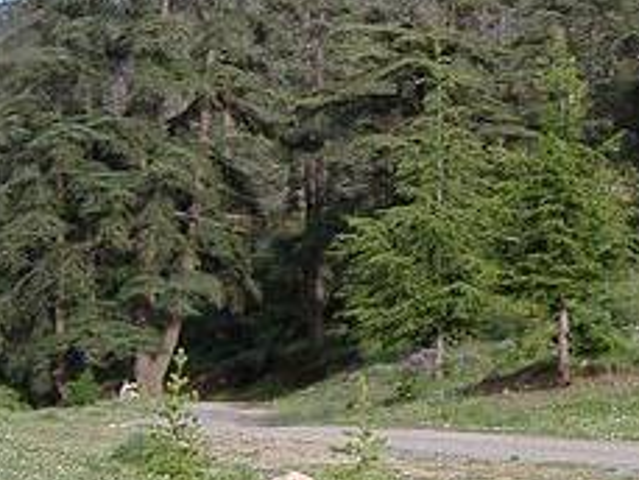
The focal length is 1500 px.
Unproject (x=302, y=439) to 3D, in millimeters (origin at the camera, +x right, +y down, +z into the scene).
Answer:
(-322, 3975, 30078)

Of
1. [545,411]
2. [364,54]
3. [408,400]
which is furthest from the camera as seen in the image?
[364,54]

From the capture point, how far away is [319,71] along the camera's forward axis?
6973 centimetres

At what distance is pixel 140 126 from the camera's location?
50989mm

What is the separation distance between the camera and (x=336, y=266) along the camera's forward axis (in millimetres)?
55820

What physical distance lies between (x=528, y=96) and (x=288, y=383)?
1426 centimetres

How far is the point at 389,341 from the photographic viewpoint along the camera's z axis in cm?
3951

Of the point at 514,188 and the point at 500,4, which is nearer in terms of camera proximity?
the point at 514,188

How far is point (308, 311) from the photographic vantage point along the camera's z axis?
58167 millimetres

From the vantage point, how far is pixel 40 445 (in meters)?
26.7

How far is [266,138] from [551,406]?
2635 cm

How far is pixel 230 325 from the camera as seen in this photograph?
6266 centimetres

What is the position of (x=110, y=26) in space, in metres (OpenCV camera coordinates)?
(-7.10, -7.30, 52.46)

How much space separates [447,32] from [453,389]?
15428mm

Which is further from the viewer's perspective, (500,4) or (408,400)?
(500,4)

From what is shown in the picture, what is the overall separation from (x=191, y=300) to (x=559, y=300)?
1954cm

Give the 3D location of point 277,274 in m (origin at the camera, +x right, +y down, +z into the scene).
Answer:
(-1.60, 1.36, 59.00)

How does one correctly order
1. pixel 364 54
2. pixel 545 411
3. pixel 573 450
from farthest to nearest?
pixel 364 54, pixel 545 411, pixel 573 450

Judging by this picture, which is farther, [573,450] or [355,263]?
[355,263]

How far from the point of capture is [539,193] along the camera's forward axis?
33.6 m

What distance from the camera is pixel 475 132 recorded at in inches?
1874

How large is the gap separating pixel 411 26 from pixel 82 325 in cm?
1458

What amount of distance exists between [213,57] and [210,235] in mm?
6325
